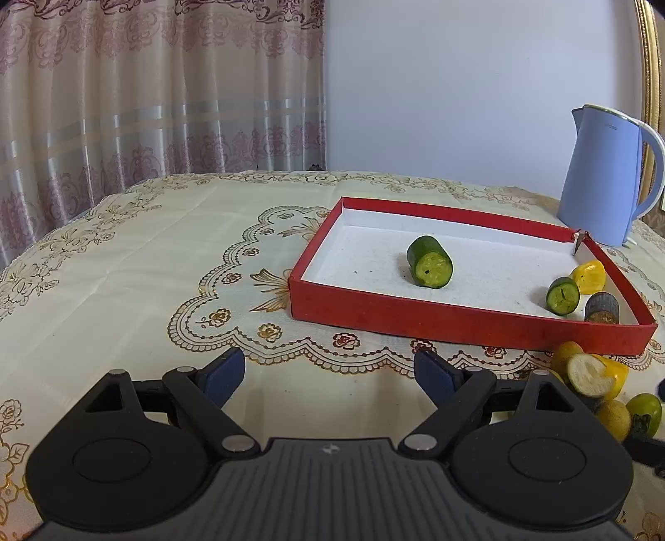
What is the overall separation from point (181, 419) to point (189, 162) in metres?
0.985

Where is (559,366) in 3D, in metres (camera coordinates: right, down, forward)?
(0.143, 0.056, 0.150)

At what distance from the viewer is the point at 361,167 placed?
1.264m

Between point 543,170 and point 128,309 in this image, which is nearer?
point 128,309

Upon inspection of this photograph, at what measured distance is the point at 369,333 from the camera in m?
0.211

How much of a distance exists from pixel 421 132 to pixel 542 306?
1.037 meters

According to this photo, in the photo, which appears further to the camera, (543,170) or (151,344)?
(543,170)

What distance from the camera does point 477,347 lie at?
19.5 cm

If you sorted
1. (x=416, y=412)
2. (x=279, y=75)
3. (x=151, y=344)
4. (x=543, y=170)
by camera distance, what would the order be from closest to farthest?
(x=416, y=412) → (x=151, y=344) → (x=543, y=170) → (x=279, y=75)

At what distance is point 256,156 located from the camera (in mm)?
1081

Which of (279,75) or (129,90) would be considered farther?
(279,75)

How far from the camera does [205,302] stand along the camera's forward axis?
0.238 meters

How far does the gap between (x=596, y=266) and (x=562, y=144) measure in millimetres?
930

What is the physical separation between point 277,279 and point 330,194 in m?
0.247

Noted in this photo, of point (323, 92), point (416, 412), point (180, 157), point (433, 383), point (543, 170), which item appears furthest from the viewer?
point (323, 92)

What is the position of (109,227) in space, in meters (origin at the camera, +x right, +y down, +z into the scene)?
(-0.344, -0.077, 0.391)

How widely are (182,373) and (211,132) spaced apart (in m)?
0.949

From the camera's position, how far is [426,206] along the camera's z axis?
339 millimetres

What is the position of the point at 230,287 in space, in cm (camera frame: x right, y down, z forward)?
(-8.6, 0.9, 25.6)

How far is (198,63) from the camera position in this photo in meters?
0.719

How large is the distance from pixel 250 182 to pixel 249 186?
3.2 cm

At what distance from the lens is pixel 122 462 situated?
46mm

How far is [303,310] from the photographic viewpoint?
213 millimetres
